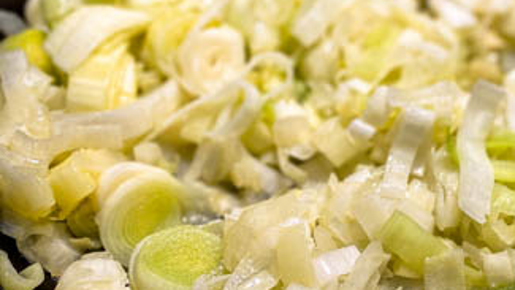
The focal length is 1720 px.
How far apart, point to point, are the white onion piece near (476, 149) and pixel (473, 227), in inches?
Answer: 0.8 inches
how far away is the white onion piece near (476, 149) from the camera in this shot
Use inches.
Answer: 16.7 inches
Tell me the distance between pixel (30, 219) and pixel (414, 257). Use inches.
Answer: 3.8 inches
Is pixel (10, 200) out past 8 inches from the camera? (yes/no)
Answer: yes
